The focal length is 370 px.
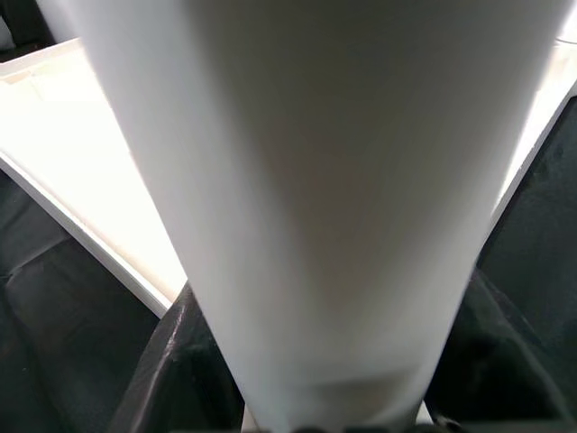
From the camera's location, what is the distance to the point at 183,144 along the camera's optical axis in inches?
1.88

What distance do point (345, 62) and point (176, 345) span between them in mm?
50

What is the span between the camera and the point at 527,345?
59mm

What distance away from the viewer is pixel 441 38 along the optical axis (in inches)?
1.54

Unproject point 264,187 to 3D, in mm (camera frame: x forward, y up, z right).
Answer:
(47, 3, -3)

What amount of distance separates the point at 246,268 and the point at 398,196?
0.025 meters

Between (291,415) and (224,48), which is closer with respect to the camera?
(224,48)

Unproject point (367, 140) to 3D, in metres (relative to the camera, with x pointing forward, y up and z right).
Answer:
(0.044, 0.009, 0.009)

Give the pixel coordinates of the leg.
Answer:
(343,179)

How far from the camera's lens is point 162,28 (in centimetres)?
4.0

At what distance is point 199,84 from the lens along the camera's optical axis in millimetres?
43

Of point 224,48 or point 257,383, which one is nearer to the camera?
point 224,48

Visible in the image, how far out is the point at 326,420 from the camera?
60 mm

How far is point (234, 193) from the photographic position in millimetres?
49

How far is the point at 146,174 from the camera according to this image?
2.19 inches

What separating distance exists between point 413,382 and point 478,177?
35 millimetres
